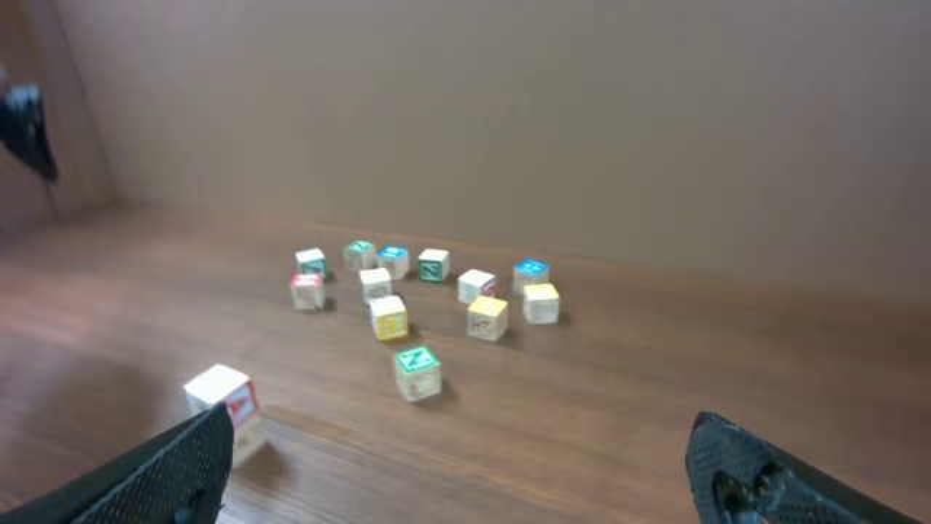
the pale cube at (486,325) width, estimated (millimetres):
38
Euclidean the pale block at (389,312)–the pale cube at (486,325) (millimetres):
94
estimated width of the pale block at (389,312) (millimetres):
35
